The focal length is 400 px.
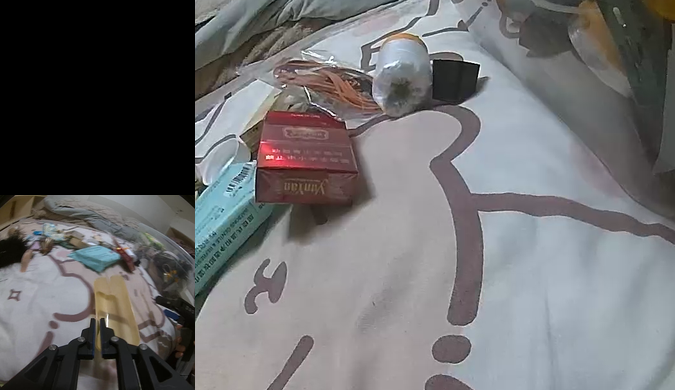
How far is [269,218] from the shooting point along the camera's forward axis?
0.808 ft

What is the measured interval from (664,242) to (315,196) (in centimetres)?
16.9

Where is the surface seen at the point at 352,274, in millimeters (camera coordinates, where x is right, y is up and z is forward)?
(-37, -35, 173)

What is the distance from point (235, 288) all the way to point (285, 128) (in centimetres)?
10.2

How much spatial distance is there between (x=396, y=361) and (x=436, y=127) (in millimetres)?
158

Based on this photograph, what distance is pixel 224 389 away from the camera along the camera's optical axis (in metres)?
0.149

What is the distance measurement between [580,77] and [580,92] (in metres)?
0.011

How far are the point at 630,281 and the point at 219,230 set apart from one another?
0.219 meters

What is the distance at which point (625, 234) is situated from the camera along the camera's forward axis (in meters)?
0.143

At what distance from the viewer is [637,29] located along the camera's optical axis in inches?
4.36

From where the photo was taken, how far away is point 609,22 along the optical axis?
121mm

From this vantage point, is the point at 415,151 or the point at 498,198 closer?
the point at 498,198

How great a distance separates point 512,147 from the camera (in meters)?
0.206

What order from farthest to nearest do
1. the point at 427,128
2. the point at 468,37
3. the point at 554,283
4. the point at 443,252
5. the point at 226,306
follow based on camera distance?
the point at 468,37, the point at 427,128, the point at 226,306, the point at 443,252, the point at 554,283

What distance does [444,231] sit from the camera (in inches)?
6.80

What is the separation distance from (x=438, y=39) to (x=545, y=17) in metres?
0.234

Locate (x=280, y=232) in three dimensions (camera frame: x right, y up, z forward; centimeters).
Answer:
(-9.1, -1.9, 22.4)

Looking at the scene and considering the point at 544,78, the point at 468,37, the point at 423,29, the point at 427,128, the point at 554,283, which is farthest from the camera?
the point at 423,29

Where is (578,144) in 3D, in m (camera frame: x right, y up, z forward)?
(0.072, 0.028, 0.193)

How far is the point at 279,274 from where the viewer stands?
0.193m

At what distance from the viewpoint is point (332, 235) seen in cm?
20.1

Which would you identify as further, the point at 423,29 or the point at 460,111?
the point at 423,29

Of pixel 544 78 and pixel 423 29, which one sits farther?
pixel 423 29
